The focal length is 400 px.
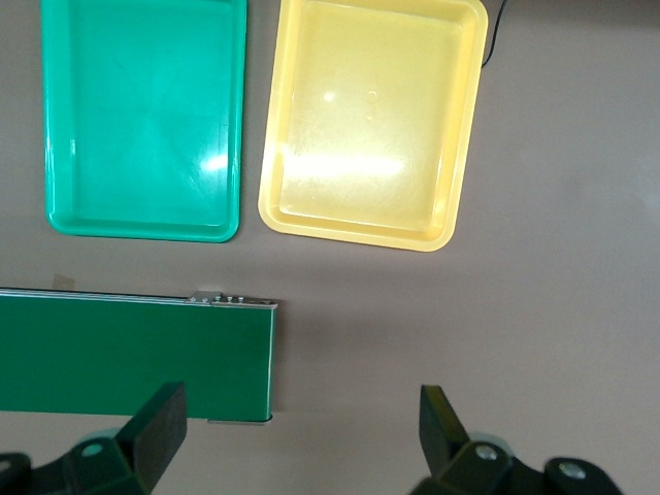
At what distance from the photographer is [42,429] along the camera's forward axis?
578 millimetres

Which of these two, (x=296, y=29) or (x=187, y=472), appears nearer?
(x=296, y=29)

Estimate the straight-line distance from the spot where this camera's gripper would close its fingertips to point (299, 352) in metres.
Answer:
0.426

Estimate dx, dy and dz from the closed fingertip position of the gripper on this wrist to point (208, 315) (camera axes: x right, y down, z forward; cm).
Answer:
(-14.4, 2.2, 33.4)

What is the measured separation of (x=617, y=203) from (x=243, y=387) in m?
0.581

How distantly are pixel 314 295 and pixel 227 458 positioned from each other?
0.281m

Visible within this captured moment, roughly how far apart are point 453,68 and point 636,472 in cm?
67.6

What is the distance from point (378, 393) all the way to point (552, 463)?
515mm

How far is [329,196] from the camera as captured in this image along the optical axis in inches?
21.84

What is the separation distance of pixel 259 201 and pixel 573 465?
0.475 meters

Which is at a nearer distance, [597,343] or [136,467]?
[136,467]

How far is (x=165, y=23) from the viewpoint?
523 mm

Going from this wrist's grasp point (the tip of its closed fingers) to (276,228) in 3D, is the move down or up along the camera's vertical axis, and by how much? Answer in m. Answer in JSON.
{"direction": "up", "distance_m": 0.088}

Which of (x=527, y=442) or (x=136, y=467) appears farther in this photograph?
(x=527, y=442)

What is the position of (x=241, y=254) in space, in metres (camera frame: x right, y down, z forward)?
(-0.127, 0.007, 0.560)

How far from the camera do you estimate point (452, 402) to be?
59.6cm

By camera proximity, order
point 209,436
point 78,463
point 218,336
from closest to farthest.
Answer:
point 78,463 < point 218,336 < point 209,436

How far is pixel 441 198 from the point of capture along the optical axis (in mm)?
551

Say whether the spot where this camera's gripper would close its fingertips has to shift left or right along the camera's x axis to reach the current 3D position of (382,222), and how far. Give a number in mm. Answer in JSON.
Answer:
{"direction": "right", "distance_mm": 80}

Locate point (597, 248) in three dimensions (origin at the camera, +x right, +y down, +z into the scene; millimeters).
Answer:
(387, -2, 577)

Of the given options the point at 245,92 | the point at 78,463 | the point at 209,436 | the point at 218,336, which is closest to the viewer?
the point at 78,463

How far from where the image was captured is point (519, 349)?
0.590 meters

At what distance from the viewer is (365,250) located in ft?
1.854

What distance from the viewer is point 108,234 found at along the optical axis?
529 millimetres

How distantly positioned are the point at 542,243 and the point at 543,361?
17.8 cm

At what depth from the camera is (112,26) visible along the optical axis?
52.1cm

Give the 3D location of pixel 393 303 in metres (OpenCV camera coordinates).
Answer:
(0.087, 0.078, 0.575)
